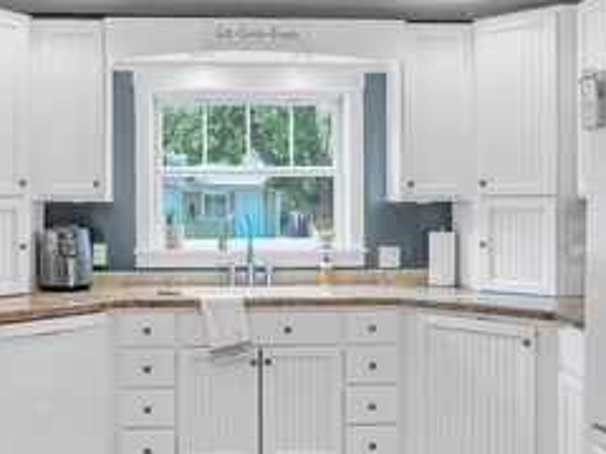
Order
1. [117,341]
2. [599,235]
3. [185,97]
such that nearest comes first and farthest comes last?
[599,235] < [117,341] < [185,97]

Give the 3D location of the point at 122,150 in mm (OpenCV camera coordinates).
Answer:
(-960, -408, 3999)

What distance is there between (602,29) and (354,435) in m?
2.05

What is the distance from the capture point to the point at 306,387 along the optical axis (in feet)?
11.5

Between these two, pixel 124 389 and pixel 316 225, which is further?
pixel 316 225

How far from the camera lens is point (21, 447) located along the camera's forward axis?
3012 millimetres

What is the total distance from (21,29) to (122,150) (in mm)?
816

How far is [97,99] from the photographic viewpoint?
3637 mm

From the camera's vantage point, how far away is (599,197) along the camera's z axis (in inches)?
89.7

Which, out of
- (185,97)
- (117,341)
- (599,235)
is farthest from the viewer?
(185,97)

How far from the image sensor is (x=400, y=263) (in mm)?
4218

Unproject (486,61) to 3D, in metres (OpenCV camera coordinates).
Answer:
(0.87, -0.80, 3.79)

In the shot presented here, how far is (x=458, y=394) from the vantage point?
3425mm

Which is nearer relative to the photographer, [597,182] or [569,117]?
[597,182]

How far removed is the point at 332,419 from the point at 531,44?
6.39 ft

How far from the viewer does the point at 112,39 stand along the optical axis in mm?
3632

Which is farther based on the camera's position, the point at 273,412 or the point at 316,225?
the point at 316,225

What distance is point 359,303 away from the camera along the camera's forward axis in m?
3.52

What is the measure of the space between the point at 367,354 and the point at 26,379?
4.87ft

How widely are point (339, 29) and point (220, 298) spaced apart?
4.78ft

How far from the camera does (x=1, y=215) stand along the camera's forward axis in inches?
135

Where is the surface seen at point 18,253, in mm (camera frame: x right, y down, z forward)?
(-1331, 122, 3507)

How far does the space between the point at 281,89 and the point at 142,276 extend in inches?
48.5
